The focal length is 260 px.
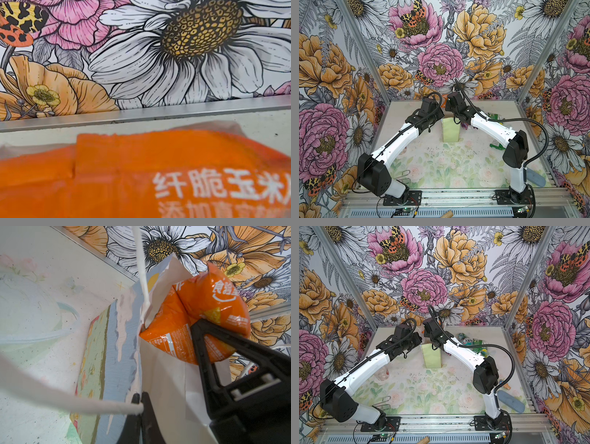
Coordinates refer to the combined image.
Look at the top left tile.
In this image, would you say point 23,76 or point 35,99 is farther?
point 35,99

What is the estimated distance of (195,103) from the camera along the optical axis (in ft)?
1.596

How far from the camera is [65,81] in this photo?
0.447 metres

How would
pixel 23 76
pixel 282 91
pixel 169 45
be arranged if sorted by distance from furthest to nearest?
pixel 282 91
pixel 23 76
pixel 169 45

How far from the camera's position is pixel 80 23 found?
1.208ft

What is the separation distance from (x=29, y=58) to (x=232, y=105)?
0.342 m

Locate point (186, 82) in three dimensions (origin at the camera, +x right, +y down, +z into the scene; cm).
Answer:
(6.2, -3.7, 45.8)

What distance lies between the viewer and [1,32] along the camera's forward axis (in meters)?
0.373

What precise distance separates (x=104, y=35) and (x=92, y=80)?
0.088 meters

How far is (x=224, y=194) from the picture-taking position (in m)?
0.081

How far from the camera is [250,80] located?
1.500 feet

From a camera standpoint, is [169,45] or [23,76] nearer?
[169,45]

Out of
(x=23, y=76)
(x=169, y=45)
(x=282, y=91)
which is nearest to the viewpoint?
(x=169, y=45)

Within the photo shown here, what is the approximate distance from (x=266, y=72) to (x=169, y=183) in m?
0.409

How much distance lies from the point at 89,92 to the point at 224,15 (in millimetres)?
240

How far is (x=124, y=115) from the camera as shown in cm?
48.4

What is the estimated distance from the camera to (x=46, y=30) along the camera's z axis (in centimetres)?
37.4

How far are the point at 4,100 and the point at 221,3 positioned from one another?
40.2cm

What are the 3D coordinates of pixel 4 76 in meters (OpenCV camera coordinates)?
(-0.253, -0.054, 0.438)

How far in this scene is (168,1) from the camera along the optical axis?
352mm

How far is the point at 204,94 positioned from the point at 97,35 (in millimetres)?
209

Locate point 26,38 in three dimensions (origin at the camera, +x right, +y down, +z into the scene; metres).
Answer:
(-0.183, -0.099, 0.382)
